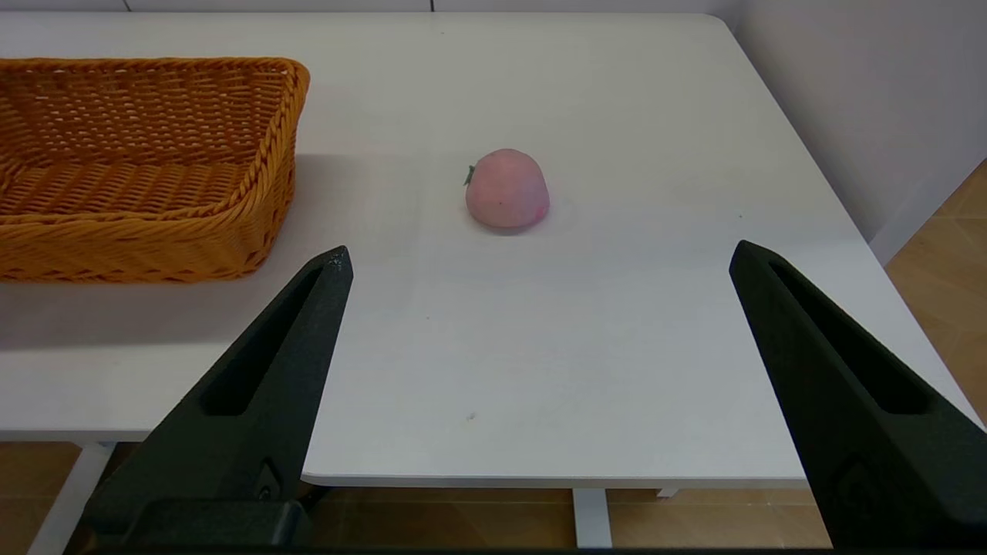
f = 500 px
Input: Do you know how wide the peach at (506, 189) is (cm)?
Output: 6.8 cm
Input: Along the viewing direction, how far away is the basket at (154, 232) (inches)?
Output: 12.1 in
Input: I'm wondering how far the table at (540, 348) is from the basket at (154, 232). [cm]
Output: 25.6 cm
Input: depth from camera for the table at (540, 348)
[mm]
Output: 341 mm
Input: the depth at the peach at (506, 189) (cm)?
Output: 38.8 cm
